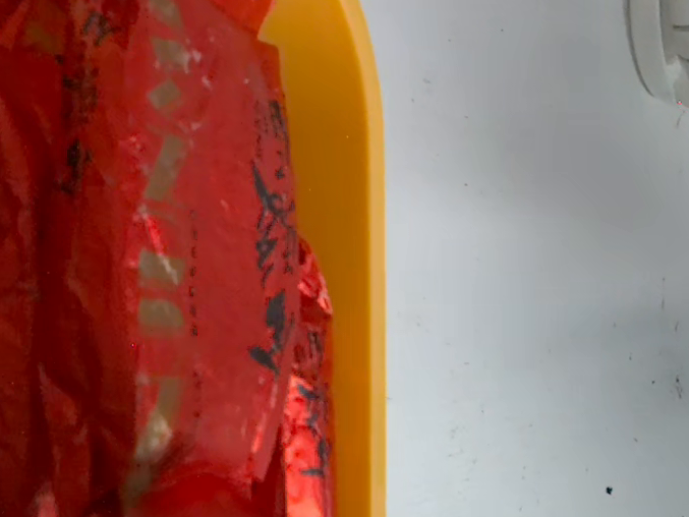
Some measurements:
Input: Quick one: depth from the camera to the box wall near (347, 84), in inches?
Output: 6.0
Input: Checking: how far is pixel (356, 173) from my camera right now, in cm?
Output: 15.5
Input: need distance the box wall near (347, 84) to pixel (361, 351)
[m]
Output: 0.054
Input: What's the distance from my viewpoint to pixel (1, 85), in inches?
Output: 3.7
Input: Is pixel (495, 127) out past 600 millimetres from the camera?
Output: no
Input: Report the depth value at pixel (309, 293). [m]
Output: 0.149
